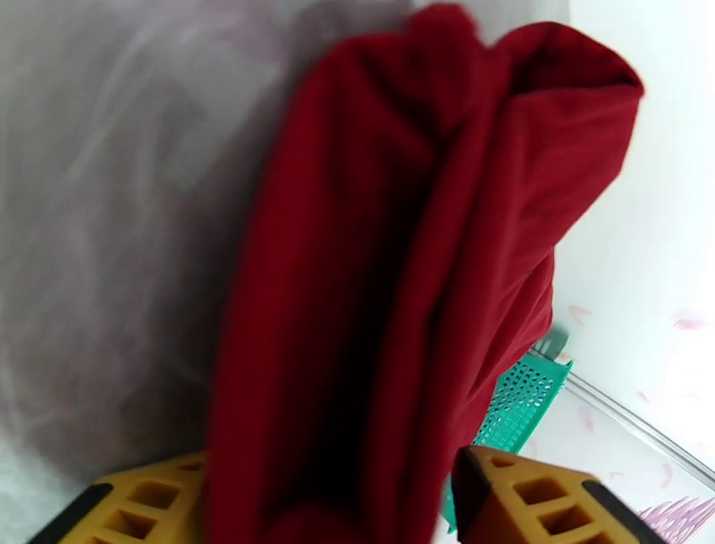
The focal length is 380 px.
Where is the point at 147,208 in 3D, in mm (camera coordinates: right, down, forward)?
(-31, -11, 51)

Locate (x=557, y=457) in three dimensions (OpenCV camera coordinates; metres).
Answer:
(0.453, 0.382, 0.644)

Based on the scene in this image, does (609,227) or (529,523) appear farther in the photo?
(609,227)

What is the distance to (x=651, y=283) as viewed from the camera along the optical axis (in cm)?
29.0

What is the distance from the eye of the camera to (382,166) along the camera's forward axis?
6.6 centimetres

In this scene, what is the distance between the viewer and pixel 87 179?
41 mm

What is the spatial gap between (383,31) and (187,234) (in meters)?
0.058

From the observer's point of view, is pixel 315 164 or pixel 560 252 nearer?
pixel 315 164

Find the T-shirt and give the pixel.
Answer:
(402, 268)

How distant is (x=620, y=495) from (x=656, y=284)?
2.008 feet

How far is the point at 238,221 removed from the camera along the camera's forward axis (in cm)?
6.7

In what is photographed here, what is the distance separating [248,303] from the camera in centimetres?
5.9

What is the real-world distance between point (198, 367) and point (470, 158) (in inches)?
2.78

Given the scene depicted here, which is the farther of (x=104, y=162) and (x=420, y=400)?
(x=420, y=400)

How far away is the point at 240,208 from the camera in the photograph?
0.215ft

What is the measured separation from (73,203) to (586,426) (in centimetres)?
88.5

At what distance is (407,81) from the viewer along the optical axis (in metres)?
0.062

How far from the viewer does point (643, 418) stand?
0.580 m
